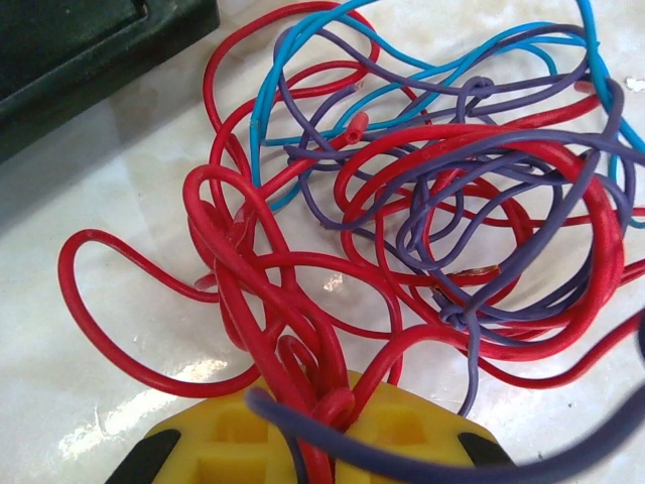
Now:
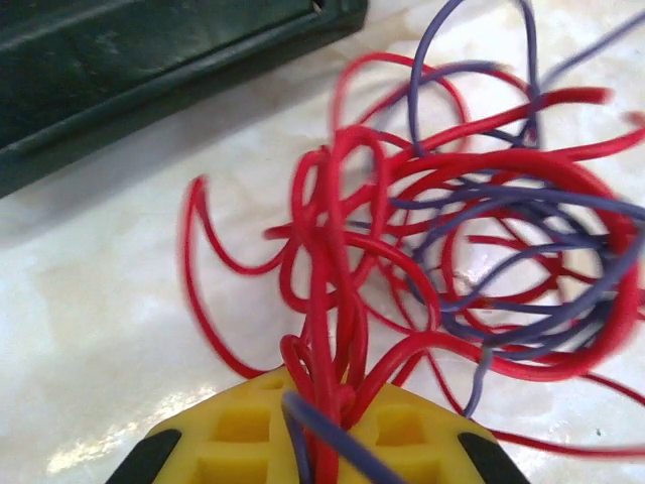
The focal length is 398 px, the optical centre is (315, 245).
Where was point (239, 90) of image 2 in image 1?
[99, 112]
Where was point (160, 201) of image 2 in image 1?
[18, 264]
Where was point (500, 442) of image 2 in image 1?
on the gripper
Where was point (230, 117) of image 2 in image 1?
[91, 148]
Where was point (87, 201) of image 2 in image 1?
out of view
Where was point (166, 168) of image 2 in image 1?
[21, 224]
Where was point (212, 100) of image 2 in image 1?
[67, 130]
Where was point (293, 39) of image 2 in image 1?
[120, 59]
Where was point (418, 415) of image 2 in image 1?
on the gripper
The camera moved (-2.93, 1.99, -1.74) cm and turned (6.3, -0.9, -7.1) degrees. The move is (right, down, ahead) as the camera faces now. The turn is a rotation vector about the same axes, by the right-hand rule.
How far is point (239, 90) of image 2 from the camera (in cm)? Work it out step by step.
Same point in image 1: (99, 112)
Lens distortion: small
Without the rotation = (99, 112) rotated by (-6.3, 0.9, 7.1) degrees = (129, 136)
Shift in x = 129 - 239 = -110 px
Pixels from centre = 129 - 315 = -186 px
Depth = (focal length * move right - pixels from centre * move ahead) / shift = (398 * (-2.93) - (-186) * (-1.74)) / (-110) = (-1166.14 - 323.64) / (-110) = -1489.78 / (-110) = 13.5 cm
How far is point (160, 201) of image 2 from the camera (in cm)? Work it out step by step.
Same point in image 1: (18, 264)
Lens distortion: small
Without the rotation = (18, 264) rotated by (-6.3, 0.9, 7.1) degrees = (23, 271)
Shift in x = 23 - 160 = -137 px
Pixels from centre = 23 - 315 = -292 px
Depth = (focal length * move right - pixels from centre * move ahead) / shift = (398 * (-2.93) - (-292) * (-1.74)) / (-137) = (-1166.14 - 508.08) / (-137) = -1674.22 / (-137) = 12.2 cm
